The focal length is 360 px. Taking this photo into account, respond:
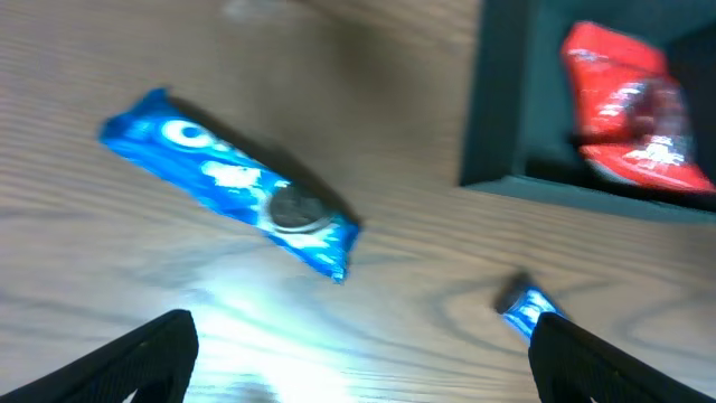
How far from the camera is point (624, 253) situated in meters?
0.34

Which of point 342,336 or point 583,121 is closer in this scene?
point 342,336

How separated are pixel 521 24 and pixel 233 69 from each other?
0.707 ft

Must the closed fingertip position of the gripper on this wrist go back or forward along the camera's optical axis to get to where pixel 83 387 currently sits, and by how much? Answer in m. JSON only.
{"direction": "back", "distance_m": 0.036}

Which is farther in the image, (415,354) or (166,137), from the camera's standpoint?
(415,354)

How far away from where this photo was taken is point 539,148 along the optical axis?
32.8 cm

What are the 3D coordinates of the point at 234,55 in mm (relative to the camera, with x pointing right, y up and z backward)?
(-98, 113, -280)

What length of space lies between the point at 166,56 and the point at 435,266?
0.27 meters

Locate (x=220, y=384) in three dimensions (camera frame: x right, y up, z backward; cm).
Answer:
(-10.5, -13.6, -27.0)

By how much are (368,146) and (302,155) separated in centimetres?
5.4

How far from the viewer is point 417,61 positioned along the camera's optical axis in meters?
0.31

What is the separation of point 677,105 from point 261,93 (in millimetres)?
331

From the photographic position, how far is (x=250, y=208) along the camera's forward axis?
24.5 cm

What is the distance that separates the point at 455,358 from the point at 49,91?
370 millimetres

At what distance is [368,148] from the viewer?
29.8cm

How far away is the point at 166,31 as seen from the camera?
0.888 feet

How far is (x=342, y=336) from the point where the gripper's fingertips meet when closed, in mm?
207

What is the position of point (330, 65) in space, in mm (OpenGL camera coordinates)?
(-25, 111, -295)

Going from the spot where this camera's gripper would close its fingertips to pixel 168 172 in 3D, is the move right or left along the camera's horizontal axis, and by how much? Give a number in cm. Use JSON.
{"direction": "left", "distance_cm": 12.5}

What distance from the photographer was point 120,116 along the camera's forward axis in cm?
23.1

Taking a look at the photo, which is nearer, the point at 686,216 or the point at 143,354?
the point at 143,354

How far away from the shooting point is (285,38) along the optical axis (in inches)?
11.35

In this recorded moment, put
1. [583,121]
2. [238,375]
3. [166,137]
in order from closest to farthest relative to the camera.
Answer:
1. [166,137]
2. [238,375]
3. [583,121]

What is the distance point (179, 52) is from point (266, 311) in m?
0.21

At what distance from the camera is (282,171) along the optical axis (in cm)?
28.4

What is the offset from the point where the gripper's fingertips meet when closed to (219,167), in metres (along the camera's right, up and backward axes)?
(-0.091, 0.056, -0.142)

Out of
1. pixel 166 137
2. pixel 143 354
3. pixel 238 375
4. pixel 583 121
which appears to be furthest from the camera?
pixel 583 121
